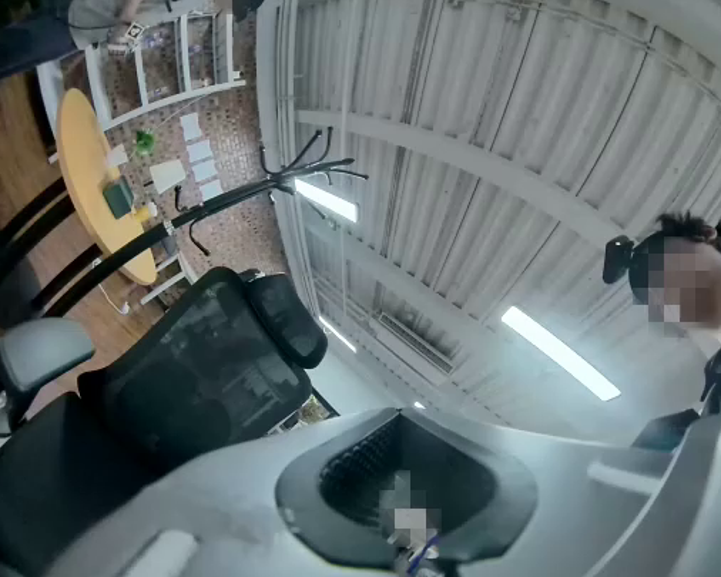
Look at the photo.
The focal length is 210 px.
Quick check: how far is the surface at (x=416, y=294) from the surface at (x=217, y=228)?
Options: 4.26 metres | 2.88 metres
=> 2.88 metres
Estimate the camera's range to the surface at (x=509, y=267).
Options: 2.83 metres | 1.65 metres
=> 1.65 metres
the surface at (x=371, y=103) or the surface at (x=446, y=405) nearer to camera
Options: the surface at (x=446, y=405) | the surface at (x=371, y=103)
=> the surface at (x=371, y=103)
